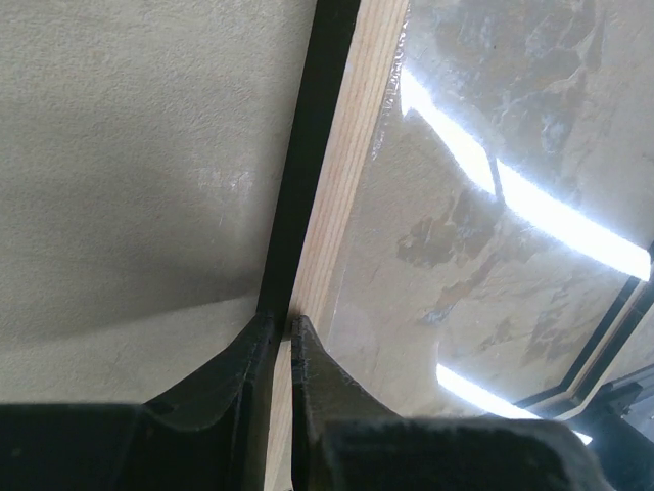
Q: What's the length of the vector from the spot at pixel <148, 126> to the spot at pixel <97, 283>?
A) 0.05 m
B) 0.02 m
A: A
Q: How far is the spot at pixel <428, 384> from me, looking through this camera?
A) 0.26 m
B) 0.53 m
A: A
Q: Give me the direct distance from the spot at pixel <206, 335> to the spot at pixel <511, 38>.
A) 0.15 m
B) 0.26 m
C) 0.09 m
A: A
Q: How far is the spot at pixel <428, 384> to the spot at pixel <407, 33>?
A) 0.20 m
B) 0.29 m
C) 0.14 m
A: A
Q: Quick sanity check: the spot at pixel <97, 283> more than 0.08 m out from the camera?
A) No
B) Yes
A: B
